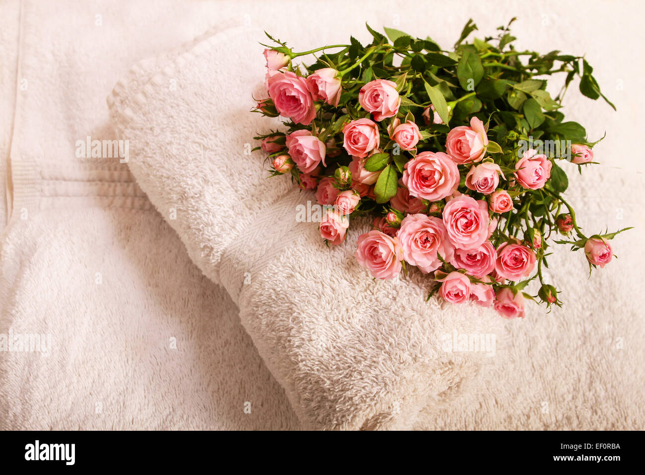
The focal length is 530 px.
> How long is the green leaf at (438, 102) physically?
2.9 cm
> How wide is the pink rose at (424, 242) where the fingers would close on it?
3.8 cm
> What is the real-world size of the terry cloth towel at (282, 255) at its longest?
33.4 cm
> What depth does the camera see the pink rose at (424, 242) at?
34.0 cm
> What is the true 3D distance from the terry cloth towel at (282, 255) to the pink rose at (424, 242)?
10.7 cm
